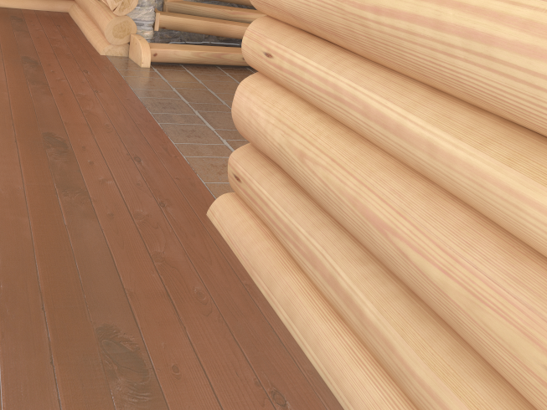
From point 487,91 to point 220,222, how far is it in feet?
7.22

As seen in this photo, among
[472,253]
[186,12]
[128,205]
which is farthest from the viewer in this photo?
[186,12]

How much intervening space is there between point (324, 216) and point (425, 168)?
0.89m

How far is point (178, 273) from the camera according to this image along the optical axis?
3.60m

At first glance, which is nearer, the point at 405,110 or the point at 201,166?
the point at 405,110

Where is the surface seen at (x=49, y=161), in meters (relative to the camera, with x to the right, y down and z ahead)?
(-1.47, -0.29, 4.77)

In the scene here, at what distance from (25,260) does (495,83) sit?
2327 mm

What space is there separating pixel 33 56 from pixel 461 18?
630 centimetres

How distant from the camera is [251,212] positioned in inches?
160

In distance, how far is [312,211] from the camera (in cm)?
340

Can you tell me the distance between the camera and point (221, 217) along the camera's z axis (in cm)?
417

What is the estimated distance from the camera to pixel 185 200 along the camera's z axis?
449 cm

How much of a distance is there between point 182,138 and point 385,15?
10.6 ft

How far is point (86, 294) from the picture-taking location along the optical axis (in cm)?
327

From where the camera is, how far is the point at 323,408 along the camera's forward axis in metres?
2.80

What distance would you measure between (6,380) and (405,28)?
1.86 metres

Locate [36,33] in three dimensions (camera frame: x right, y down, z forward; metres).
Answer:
(-2.92, -2.12, 8.88)

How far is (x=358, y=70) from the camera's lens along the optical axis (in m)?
2.96

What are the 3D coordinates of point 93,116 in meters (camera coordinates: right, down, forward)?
(-1.45, -0.71, 5.86)

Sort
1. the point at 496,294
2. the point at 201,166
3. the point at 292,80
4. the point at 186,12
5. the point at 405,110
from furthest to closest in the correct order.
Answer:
the point at 186,12
the point at 201,166
the point at 292,80
the point at 405,110
the point at 496,294

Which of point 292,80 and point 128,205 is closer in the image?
point 292,80

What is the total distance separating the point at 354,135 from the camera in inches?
122

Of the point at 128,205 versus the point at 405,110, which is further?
the point at 128,205
